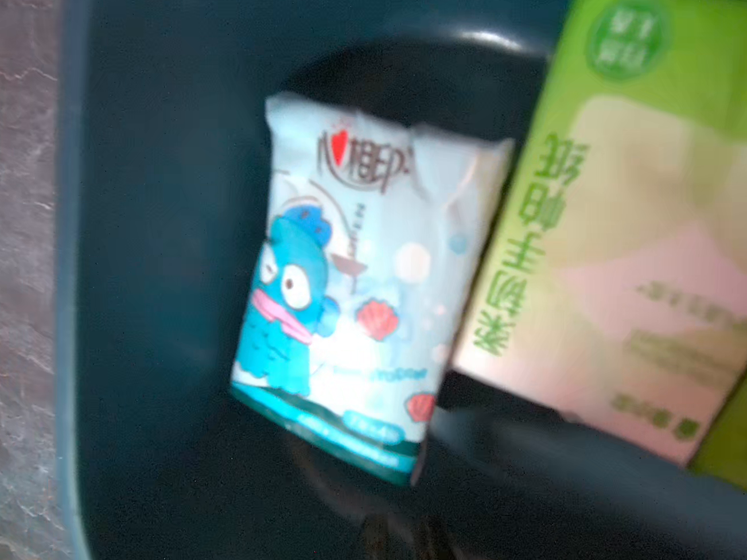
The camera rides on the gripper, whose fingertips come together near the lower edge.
Question: Robot: what's my move to the green packet @ 713,114 in my own frame, on all axes?
A) right: 51 millimetres, up: 87 millimetres, forward: 8 millimetres
B) left: 51 millimetres, up: 87 millimetres, forward: 8 millimetres
C) right: 51 millimetres, down: 87 millimetres, forward: 8 millimetres
D) left: 51 millimetres, down: 87 millimetres, forward: 8 millimetres
Answer: A

